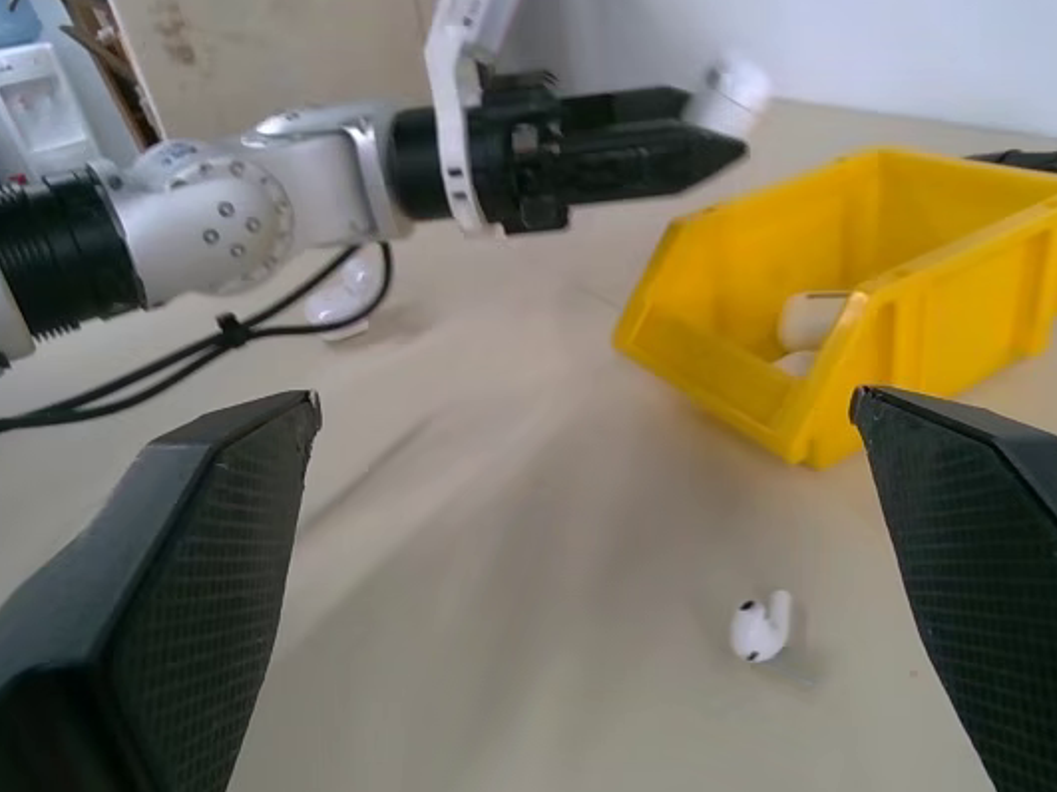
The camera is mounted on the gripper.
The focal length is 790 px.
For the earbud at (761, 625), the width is 0.017 m.
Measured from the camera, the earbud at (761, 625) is 0.238 m away.
